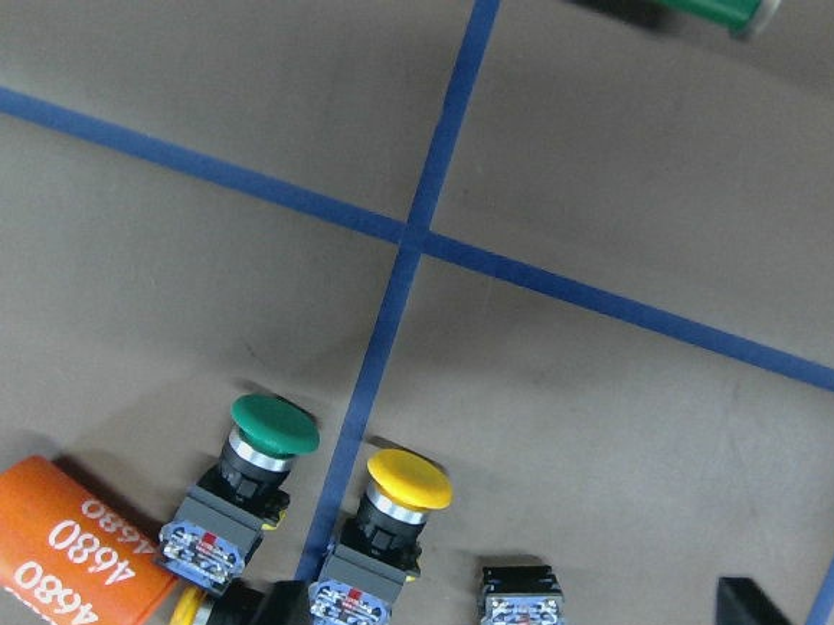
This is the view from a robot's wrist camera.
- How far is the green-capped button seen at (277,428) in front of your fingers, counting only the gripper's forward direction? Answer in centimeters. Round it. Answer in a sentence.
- The forward offset of the green-capped button seen at (277,428) from the gripper's fingertips along the tool axis is 11 centimeters.
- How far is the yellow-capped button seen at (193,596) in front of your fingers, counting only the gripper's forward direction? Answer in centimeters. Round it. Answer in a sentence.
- The forward offset of the yellow-capped button seen at (193,596) from the gripper's fingertips along the tool axis is 11 centimeters.
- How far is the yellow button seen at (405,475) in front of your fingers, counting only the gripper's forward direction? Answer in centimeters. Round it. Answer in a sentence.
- The forward offset of the yellow button seen at (405,475) from the gripper's fingertips along the tool axis is 11 centimeters.
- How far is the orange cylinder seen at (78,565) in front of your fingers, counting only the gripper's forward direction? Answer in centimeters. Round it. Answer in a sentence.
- The forward offset of the orange cylinder seen at (78,565) from the gripper's fingertips along the tool axis is 10 centimeters.
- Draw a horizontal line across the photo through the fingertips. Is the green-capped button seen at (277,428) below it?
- No.
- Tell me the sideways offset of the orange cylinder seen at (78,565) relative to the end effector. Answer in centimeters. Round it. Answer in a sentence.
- To line the gripper up with the orange cylinder seen at (78,565), it needs to move 16 centimeters left.
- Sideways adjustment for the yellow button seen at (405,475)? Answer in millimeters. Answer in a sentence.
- Measured left/right from the fingertips, the yellow button seen at (405,475) sits 37 millimeters left.
